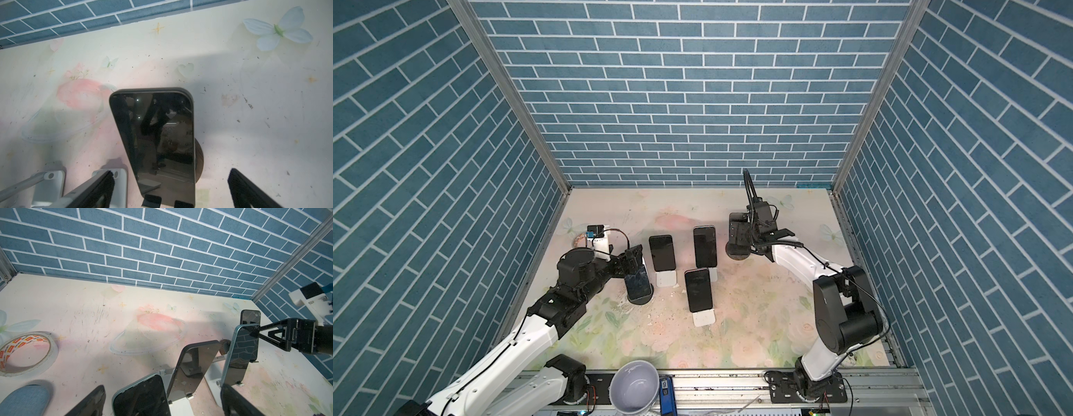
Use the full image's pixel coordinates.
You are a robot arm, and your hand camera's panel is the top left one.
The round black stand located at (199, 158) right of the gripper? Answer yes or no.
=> yes
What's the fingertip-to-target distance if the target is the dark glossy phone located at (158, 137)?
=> I estimate 29 mm.
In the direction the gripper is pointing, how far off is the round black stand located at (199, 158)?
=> Still 72 mm.
